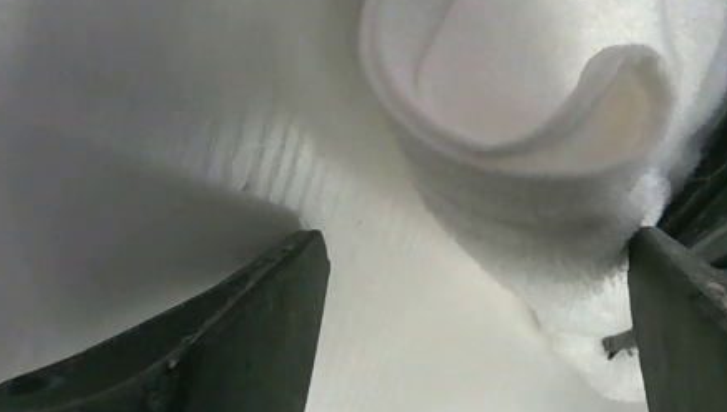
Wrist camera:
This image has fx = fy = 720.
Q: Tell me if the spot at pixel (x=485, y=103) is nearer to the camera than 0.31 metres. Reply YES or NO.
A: YES
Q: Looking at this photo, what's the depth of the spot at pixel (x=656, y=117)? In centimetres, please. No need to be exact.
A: about 12 centimetres
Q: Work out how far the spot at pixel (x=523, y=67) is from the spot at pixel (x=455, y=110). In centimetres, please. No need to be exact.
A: about 2 centimetres
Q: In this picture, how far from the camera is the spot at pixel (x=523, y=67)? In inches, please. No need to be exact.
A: about 6 inches
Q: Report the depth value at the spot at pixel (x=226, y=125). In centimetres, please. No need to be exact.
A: about 13 centimetres
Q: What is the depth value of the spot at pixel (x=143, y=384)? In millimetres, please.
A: about 79 millimetres
